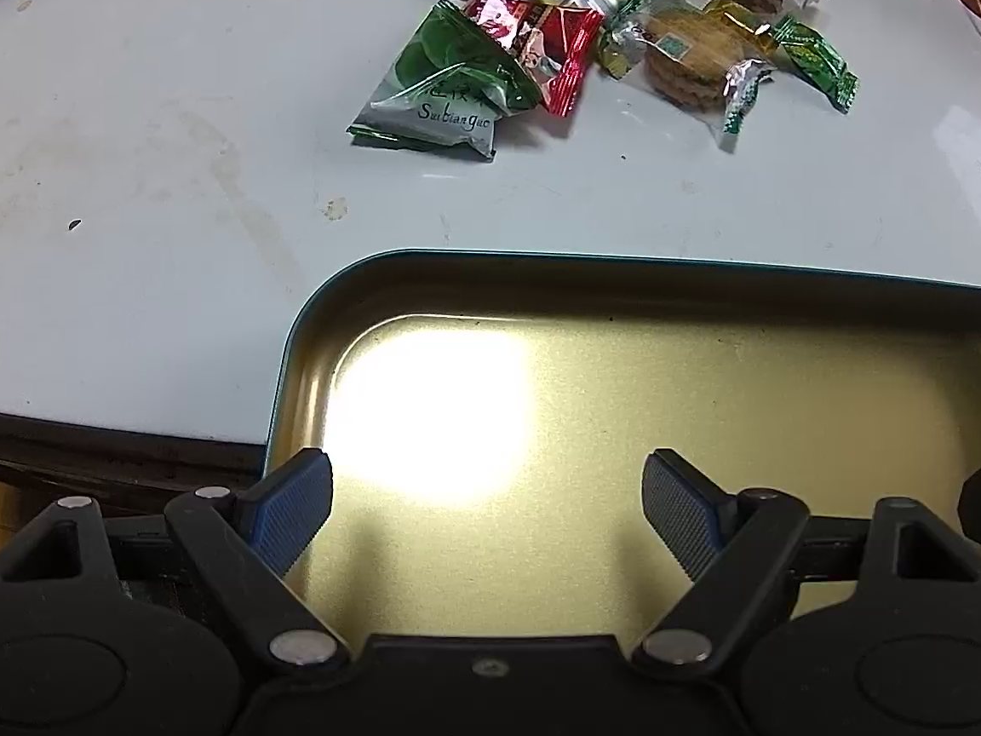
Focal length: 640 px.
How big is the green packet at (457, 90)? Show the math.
Actual size: about 5.8 cm
Opposite edges: (413, 147), (496, 42)
Size in pixels = sqrt((496 - 413)^2 + (147 - 42)^2) = 134 px
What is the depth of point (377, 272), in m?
0.205
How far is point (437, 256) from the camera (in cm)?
20.5
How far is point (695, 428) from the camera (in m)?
0.212
